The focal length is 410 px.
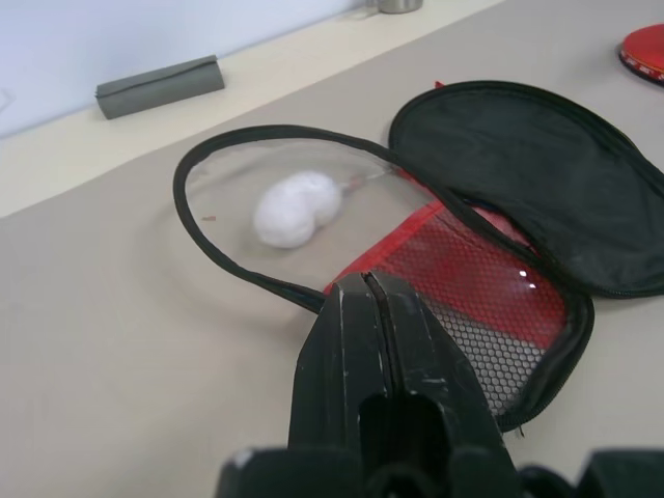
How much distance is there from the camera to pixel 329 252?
0.829ft

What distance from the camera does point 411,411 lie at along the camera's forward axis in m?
0.060

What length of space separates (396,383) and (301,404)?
1.5 cm

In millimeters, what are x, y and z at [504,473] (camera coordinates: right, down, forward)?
(25, 32, 57)

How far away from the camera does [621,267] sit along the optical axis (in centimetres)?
22.8

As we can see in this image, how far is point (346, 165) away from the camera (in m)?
0.313

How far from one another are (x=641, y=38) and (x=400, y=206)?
347 mm

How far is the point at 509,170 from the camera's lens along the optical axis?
29.9 cm

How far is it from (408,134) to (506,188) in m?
0.096

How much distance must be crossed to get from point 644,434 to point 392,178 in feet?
0.673

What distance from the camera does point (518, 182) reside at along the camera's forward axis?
28.8cm

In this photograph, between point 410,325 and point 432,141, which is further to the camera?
point 432,141

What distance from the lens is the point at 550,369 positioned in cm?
18.5

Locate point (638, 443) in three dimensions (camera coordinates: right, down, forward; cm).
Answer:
(13.2, 8.2, 17.0)

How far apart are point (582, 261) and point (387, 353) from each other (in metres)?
0.215

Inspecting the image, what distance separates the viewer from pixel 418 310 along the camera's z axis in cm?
7.4

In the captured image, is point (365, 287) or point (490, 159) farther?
point (490, 159)

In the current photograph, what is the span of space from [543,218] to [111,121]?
16.84 inches

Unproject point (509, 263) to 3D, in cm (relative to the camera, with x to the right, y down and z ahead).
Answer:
(10.4, 0.7, 23.3)

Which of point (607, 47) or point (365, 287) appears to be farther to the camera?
point (607, 47)

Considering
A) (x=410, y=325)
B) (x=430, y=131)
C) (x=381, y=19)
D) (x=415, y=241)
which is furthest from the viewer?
(x=381, y=19)

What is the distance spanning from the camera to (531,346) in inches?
7.77

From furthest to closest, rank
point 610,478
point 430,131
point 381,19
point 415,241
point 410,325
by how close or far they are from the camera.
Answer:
point 381,19
point 430,131
point 415,241
point 410,325
point 610,478
